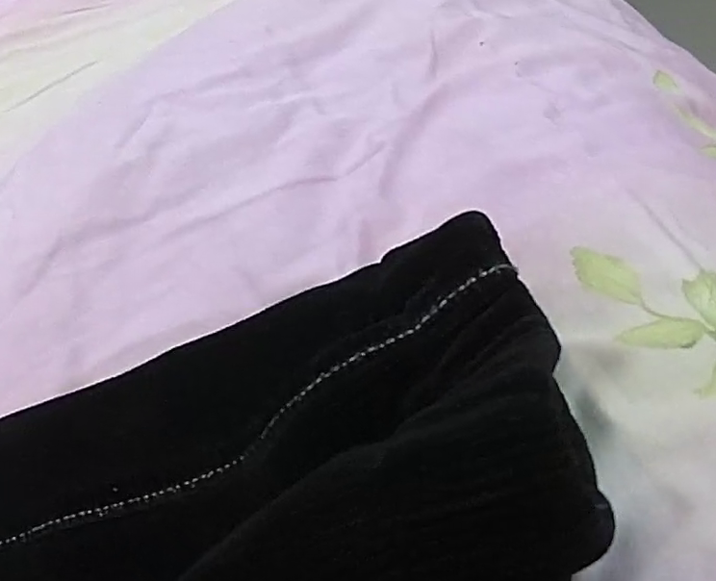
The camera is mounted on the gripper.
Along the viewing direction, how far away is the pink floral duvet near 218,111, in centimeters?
In camera coordinates, the pink floral duvet near 218,111 has a depth of 33.0 cm.
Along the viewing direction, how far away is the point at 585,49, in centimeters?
In camera coordinates, the point at 585,49 has a depth of 31.9 cm.
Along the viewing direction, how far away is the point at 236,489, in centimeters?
In camera coordinates, the point at 236,489 has a depth of 16.8 cm.
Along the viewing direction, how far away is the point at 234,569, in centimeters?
In camera coordinates, the point at 234,569 has a depth of 9.1 cm.
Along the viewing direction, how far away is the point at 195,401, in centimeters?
In camera coordinates, the point at 195,401 has a depth of 18.8 cm.
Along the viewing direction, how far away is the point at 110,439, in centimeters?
In camera coordinates, the point at 110,439 has a depth of 19.7 cm.
